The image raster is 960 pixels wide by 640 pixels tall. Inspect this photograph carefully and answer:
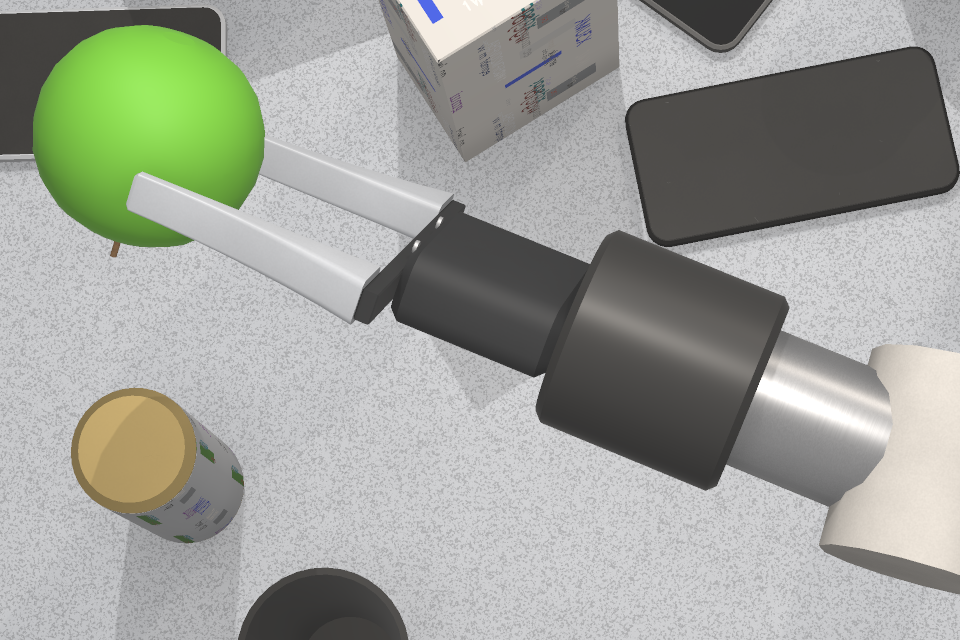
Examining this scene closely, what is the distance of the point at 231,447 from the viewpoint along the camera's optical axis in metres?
1.152

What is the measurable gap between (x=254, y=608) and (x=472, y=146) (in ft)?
0.829

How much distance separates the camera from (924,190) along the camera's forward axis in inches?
45.12

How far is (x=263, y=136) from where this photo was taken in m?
0.888

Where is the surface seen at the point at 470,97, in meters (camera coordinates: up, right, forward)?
(0.098, -0.004, 1.080)

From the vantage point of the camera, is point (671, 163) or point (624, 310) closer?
point (624, 310)

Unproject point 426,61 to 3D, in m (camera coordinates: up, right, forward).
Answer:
(0.111, -0.023, 1.052)

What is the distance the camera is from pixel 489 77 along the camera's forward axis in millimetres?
1069

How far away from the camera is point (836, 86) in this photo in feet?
3.799

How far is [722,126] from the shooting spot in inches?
45.58

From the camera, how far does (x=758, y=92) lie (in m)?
1.160

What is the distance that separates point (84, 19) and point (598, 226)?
0.270 metres

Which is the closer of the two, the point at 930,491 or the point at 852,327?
the point at 930,491

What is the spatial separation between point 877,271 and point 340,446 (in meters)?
0.265

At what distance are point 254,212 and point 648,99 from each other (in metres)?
0.196

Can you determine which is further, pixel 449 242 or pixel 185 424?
pixel 185 424

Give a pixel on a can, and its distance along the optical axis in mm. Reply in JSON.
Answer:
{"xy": [156, 466], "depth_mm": 1017}

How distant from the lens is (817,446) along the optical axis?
2.754 ft
